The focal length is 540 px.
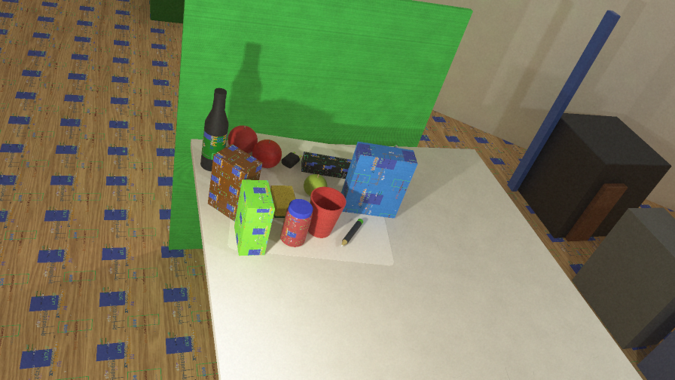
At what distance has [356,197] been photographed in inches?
55.55

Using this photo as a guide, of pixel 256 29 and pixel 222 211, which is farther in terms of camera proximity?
pixel 256 29

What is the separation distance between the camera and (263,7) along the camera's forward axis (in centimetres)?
167.8

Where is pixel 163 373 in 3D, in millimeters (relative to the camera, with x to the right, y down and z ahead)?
(-603, 634, 1855)

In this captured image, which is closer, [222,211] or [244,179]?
[244,179]

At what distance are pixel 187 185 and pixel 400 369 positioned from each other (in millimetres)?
1254

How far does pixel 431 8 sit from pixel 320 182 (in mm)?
818

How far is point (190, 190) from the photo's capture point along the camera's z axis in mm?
2089

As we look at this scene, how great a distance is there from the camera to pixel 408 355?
113.9 cm

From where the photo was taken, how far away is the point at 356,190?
139.4 cm

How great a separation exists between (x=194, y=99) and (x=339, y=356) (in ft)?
3.59

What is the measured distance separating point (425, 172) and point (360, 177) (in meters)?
0.38

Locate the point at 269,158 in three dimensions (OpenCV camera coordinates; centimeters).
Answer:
(-18.5, -8.5, 145.5)

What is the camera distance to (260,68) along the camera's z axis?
5.962 ft

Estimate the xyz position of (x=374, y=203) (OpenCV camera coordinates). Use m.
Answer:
(0.097, 0.037, 1.430)

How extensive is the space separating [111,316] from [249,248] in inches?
40.66

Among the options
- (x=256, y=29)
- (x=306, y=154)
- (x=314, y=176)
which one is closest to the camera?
(x=314, y=176)

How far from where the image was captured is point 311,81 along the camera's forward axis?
6.258 ft

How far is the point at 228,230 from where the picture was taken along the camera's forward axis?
4.225ft

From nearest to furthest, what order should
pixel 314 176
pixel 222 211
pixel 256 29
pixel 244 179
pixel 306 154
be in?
pixel 244 179, pixel 222 211, pixel 314 176, pixel 306 154, pixel 256 29

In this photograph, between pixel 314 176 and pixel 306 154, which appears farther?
pixel 306 154

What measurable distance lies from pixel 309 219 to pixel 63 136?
1.94 meters

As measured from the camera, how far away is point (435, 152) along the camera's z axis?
5.848 feet
